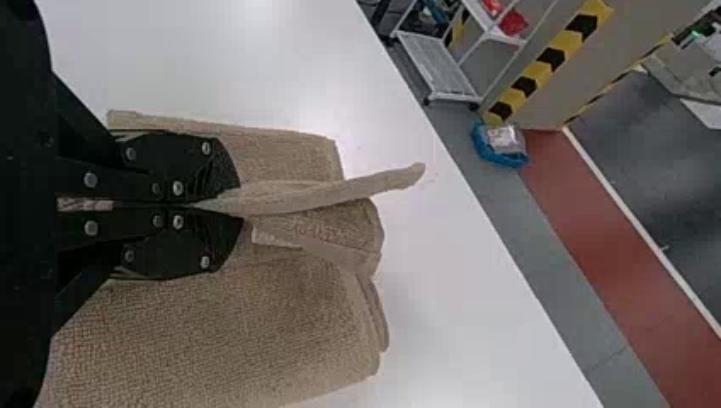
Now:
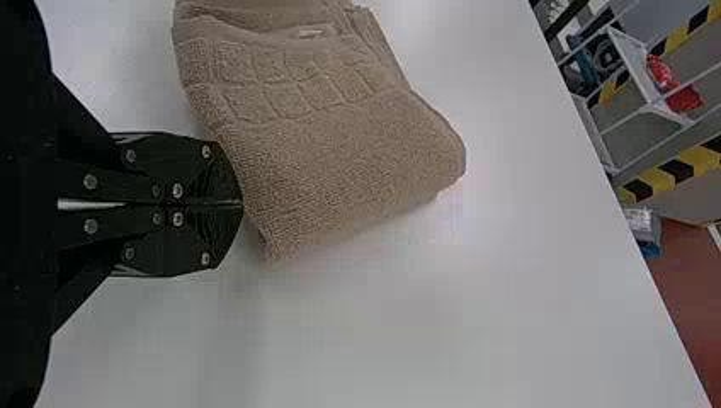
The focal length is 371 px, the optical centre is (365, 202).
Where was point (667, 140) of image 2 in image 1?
[511, 61]
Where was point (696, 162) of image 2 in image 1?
[536, 75]
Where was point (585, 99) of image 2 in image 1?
[441, 39]
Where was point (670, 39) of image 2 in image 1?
out of view
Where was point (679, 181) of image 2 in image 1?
[528, 95]
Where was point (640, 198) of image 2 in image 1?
[504, 117]
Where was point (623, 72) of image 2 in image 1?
[464, 8]
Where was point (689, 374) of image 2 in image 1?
[487, 228]
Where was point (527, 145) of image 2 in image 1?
[327, 75]
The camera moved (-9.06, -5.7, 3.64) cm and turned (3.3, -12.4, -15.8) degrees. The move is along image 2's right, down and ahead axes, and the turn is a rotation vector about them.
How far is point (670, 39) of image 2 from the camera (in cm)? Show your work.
In image 1: out of view, so can't triangulate
Depth ≈ 189.2 cm
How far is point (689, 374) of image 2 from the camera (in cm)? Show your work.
In image 1: (487, 228)
Lens distortion: small
Without the rotation = (487, 228) rotated by (-3.3, 12.4, 15.8) degrees = (568, 301)
Shift in x = 568 - 689 = -121 px
Pixels from centre = 568 - 365 = 203 px
Depth = (focal length * move right - pixels from centre * move ahead) / shift = (371 * (-9.06) - 203 * 3.64) / (-121) = (-3361.26 - 738.92) / (-121) = -4100.18 / (-121) = 33.9 cm
